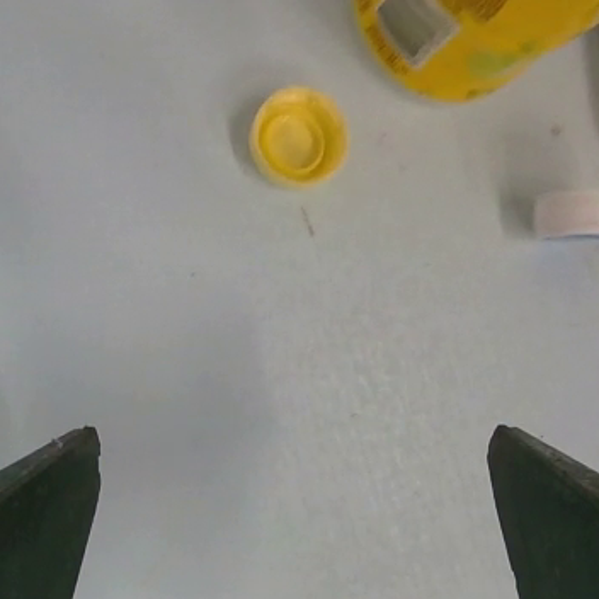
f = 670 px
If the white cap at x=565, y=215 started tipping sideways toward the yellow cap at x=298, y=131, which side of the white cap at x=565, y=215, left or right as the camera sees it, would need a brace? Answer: left
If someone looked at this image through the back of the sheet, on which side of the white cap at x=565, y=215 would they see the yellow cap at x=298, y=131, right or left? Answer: right
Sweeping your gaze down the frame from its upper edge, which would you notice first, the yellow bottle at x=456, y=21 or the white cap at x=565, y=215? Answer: the yellow bottle
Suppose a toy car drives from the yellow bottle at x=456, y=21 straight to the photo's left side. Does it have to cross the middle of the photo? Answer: yes
